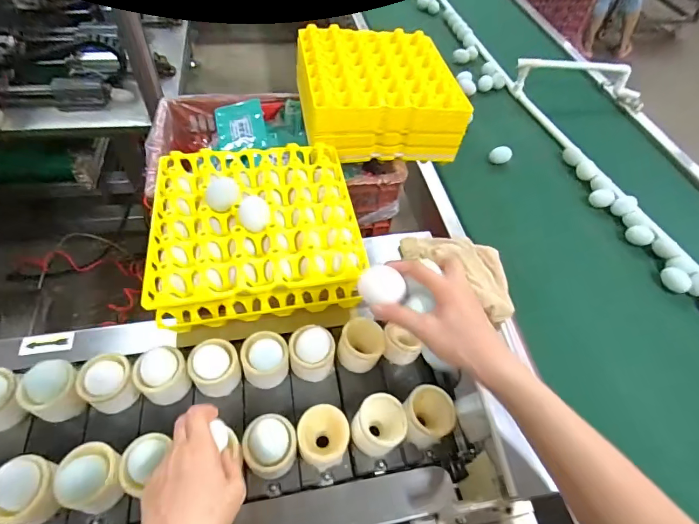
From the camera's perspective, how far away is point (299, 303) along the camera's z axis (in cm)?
58.1

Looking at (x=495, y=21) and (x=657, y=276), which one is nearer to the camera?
(x=657, y=276)

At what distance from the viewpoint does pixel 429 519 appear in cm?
47.1

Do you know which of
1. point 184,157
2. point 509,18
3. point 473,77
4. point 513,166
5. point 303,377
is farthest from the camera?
point 509,18

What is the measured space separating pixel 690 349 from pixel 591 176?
1.517 ft

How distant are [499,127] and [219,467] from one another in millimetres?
1110

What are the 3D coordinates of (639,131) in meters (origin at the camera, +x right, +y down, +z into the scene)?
(0.865, -0.390, 1.230)

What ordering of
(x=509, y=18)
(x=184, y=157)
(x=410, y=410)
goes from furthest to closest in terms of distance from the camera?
(x=509, y=18) → (x=184, y=157) → (x=410, y=410)

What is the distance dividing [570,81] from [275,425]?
1560mm

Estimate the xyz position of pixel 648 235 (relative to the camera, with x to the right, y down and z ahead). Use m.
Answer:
(0.676, -0.059, 0.933)

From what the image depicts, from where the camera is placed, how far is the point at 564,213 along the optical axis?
3.261 ft

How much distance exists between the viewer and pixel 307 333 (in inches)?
21.28

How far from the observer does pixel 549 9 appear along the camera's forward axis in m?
2.32

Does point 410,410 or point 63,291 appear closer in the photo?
point 410,410

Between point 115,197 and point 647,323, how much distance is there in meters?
1.74

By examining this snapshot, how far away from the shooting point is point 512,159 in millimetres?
1093

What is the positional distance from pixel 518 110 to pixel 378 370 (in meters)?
1.00

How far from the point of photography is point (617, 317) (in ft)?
2.76

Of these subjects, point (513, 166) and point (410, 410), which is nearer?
point (410, 410)

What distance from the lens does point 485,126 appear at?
1.17 m

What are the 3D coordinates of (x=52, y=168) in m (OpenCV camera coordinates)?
(-1.049, -0.331, 1.458)

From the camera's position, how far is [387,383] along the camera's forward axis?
1.851 ft

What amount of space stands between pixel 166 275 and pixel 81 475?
0.23 metres
